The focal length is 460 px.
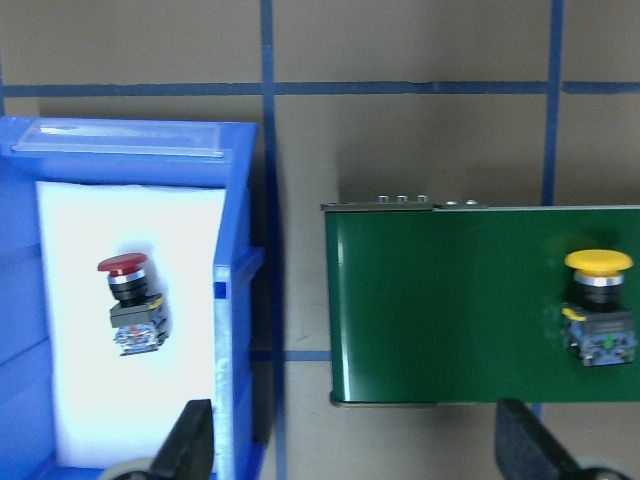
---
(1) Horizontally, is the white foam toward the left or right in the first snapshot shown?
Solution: Left.
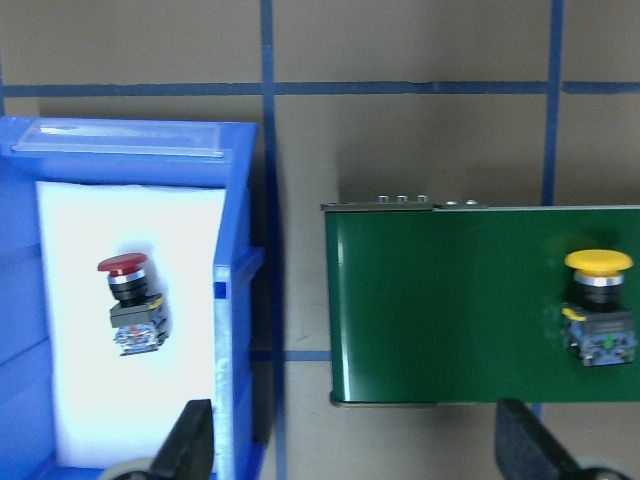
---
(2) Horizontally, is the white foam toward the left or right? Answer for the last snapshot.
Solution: Left.
